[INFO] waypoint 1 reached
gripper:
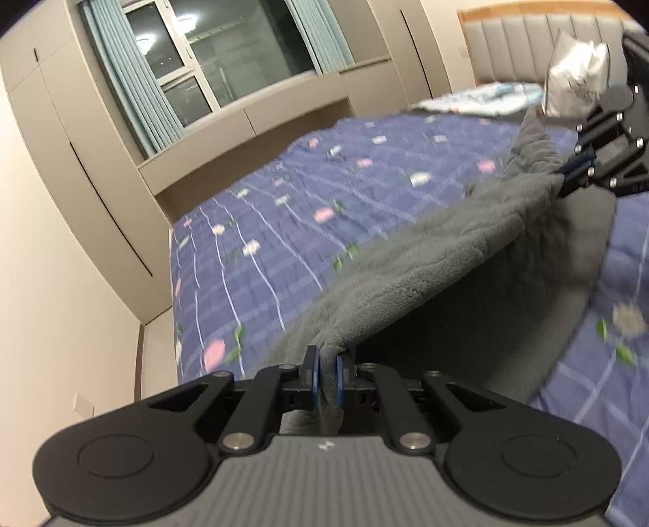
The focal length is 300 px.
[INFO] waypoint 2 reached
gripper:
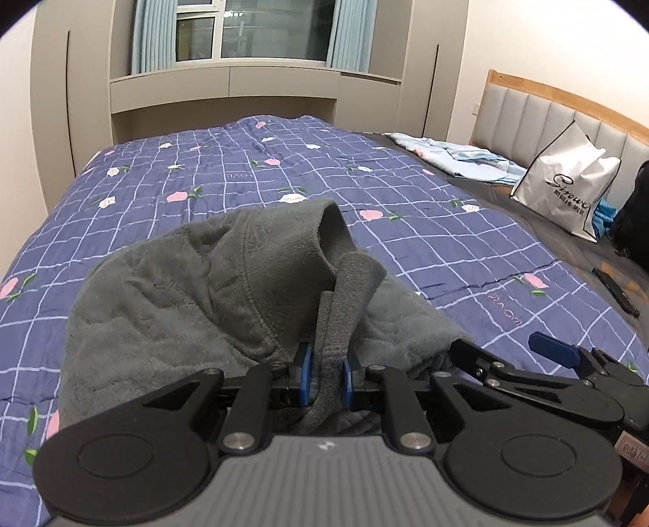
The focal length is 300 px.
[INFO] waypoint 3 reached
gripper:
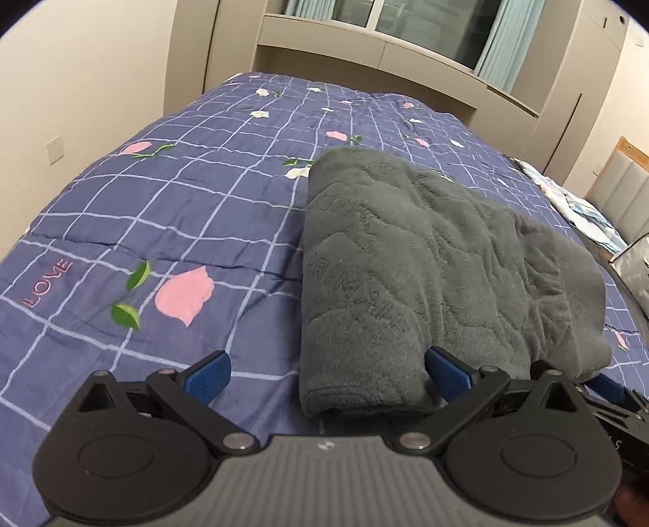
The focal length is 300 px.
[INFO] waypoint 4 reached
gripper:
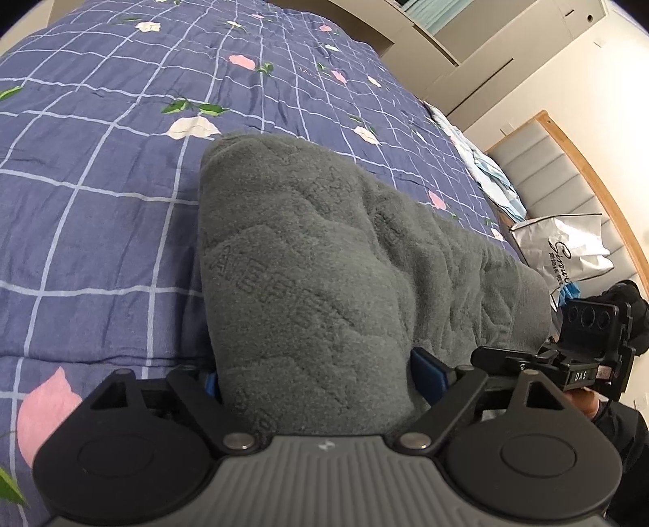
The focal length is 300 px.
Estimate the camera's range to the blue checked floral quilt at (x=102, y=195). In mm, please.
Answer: 140 mm
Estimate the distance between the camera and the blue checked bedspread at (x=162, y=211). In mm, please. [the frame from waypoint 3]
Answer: 251 mm
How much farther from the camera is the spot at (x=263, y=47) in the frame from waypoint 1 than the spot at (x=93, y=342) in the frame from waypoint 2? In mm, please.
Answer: 1813 mm
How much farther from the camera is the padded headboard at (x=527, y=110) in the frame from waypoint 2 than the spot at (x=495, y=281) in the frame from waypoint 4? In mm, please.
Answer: 1008 mm
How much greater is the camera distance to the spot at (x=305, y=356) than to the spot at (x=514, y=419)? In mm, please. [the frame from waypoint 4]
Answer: 29 mm
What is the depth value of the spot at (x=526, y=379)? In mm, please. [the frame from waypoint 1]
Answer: 204 mm
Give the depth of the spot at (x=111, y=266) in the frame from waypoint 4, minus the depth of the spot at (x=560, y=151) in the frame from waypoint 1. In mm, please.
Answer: -337 mm
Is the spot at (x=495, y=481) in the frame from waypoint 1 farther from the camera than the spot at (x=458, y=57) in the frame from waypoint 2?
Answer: nope
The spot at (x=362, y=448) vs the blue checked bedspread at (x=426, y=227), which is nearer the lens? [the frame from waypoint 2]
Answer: the spot at (x=362, y=448)
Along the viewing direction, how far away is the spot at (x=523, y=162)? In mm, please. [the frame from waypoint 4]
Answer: 1420 mm
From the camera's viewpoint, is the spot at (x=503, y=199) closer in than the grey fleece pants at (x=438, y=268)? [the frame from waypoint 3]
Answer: nope
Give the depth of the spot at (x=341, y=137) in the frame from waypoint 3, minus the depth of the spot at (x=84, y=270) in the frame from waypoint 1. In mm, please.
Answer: -738 mm
